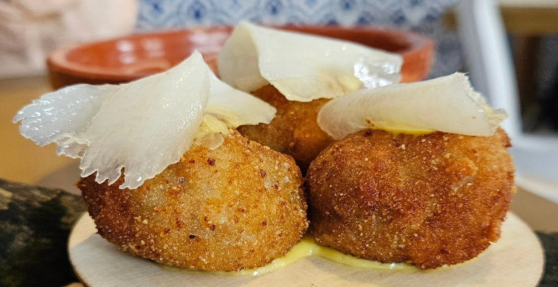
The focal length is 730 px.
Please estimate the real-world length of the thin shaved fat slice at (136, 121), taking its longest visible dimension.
2.0 inches.

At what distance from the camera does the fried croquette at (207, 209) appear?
6.0 inches.

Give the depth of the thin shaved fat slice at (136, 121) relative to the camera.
5.9 inches.

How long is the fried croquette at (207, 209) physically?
1.8 inches.

